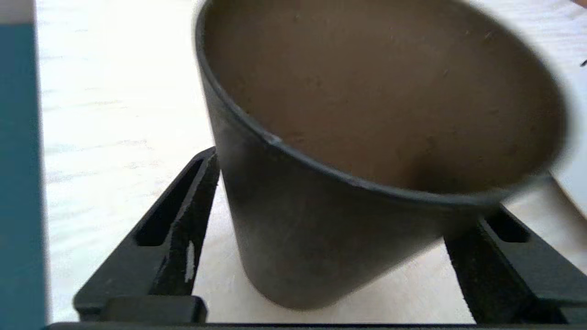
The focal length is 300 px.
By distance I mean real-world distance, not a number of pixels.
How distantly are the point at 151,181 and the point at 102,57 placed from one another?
121 mm

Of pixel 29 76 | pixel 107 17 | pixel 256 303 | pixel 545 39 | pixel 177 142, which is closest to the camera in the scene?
pixel 256 303

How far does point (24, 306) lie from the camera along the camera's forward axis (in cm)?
35.7

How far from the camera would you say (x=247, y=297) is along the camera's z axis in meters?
0.14

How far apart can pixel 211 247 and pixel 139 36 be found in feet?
0.62

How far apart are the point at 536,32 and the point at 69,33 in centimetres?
51.4

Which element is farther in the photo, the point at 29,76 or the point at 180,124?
the point at 29,76

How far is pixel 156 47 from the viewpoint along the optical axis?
233 millimetres

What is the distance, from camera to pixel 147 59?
222mm

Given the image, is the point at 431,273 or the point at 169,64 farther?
the point at 169,64

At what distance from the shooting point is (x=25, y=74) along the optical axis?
59.4cm

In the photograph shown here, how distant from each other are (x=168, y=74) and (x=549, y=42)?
0.44 metres

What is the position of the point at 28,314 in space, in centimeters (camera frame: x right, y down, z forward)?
(-31.6, 17.4, 35.3)

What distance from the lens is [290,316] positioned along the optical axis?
0.14 m

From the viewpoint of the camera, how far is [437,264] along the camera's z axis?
15.4 centimetres

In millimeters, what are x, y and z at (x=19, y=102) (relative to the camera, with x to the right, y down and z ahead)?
(-507, -121, 548)

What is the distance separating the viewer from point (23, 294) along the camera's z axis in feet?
1.20
